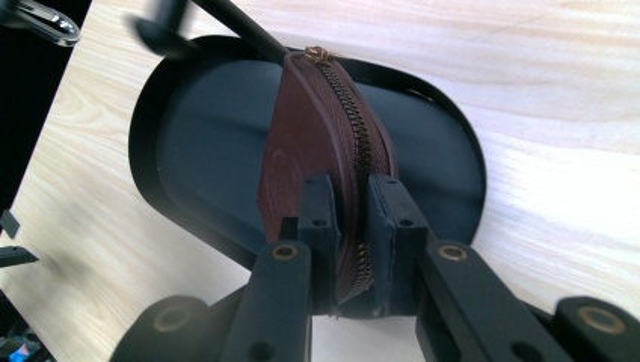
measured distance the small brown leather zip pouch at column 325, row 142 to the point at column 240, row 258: 159 millimeters
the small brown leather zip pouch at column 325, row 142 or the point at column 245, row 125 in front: the small brown leather zip pouch at column 325, row 142
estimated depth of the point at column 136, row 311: 299 millimeters
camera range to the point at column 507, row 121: 189 millimeters
